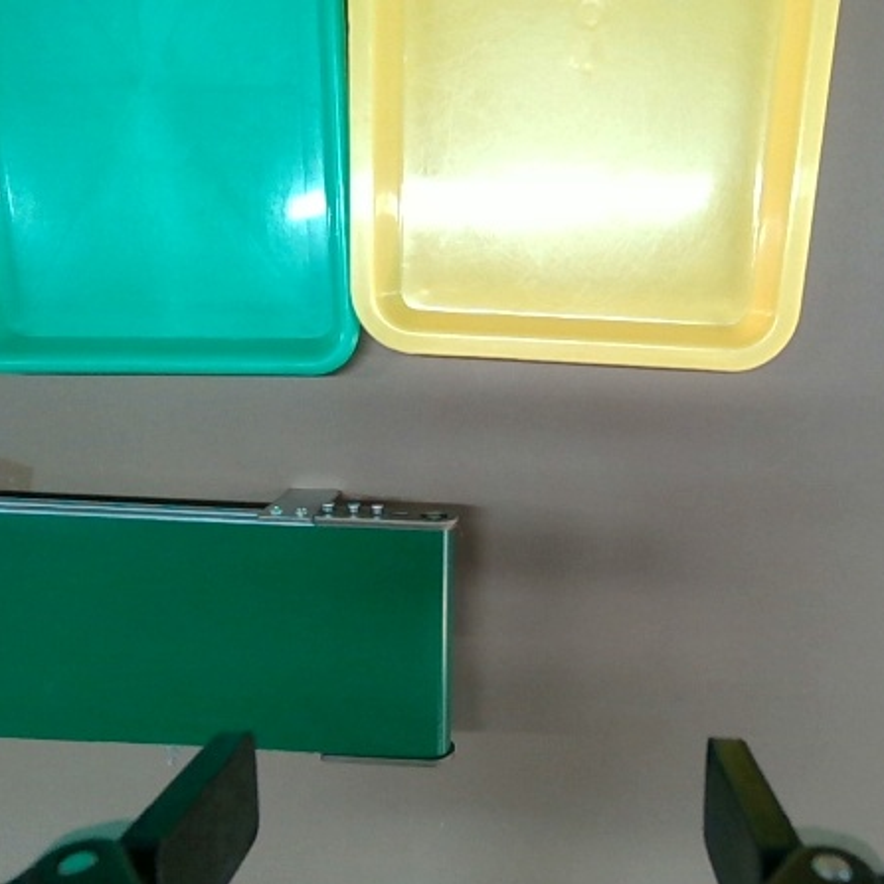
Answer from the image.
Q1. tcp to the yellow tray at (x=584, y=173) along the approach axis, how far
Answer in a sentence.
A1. To be level with the yellow tray at (x=584, y=173), the gripper must still advance 319 mm.

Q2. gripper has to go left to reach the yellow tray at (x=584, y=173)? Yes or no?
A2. no

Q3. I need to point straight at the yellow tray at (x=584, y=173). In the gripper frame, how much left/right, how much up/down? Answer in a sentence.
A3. The alignment correction needed for the yellow tray at (x=584, y=173) in the tool frame is 41 mm to the right and 207 mm up.

